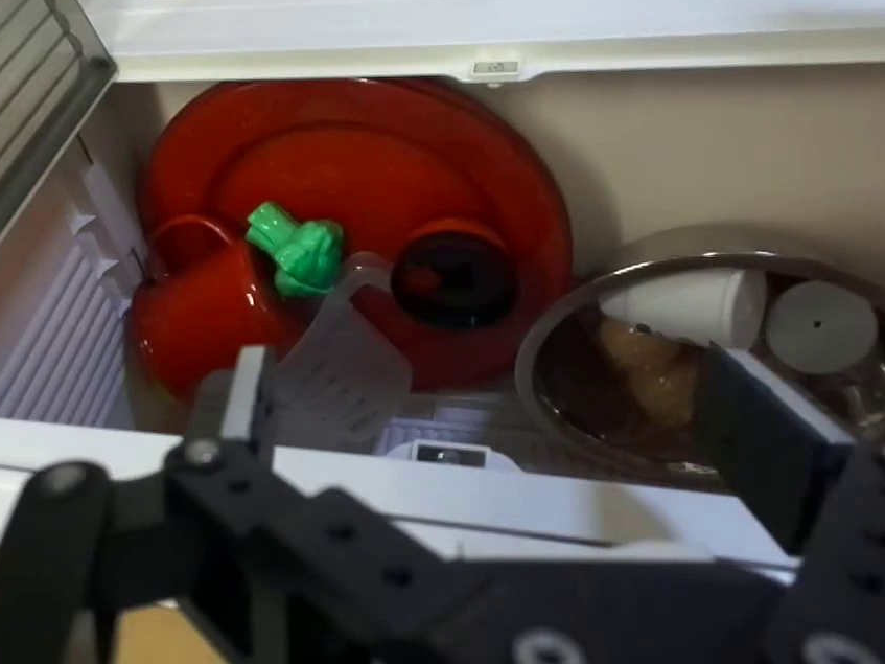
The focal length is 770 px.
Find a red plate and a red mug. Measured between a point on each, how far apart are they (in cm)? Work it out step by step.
Red plate: pixel (380, 155), depth ≈ 41.0 cm
Red mug: pixel (208, 310), depth ≈ 44.6 cm
Difference in the image plane ≈ 12.9 cm
Depth difference = 44.6 − 41.0 = 3.6 cm
Straight-line distance = √(difference in the image plane² + depth difference²) = √(12.9² + 3.6²) = 13.4 cm
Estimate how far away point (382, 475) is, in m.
0.191
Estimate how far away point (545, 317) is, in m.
0.395
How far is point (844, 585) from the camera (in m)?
0.083
